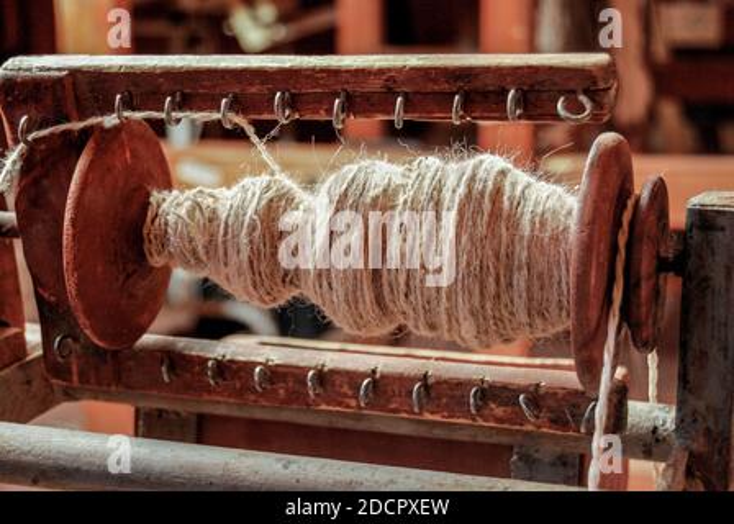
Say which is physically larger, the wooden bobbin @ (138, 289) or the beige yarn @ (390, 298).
wooden bobbin
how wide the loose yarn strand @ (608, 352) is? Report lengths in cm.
0.3
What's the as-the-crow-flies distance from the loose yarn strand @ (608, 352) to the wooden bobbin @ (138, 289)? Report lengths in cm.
18.7
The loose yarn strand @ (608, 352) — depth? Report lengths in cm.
51.4
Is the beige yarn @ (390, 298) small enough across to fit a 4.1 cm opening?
no
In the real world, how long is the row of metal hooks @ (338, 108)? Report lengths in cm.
18.9
